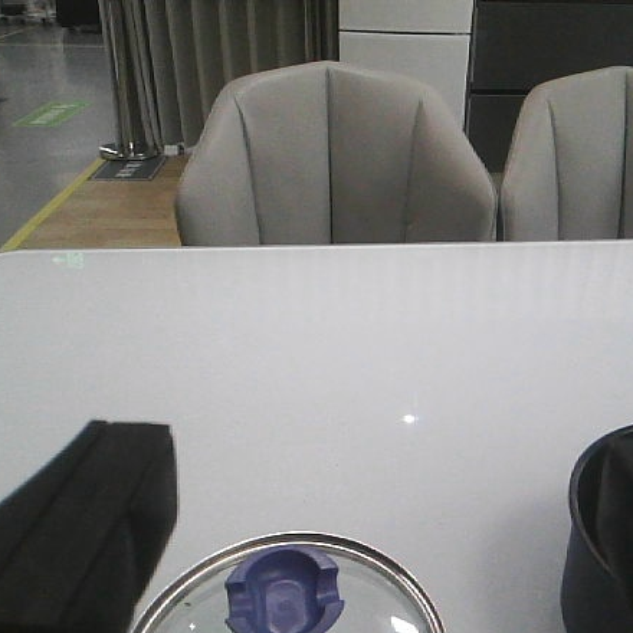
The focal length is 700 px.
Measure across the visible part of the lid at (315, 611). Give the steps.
Physical size ≈ 16.2 cm
Edge pixels: (147, 611), (435, 611)
Apparent size = 435 - 147 = 288 px
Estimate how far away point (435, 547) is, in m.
0.449
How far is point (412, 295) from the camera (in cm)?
77.7
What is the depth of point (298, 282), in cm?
79.9
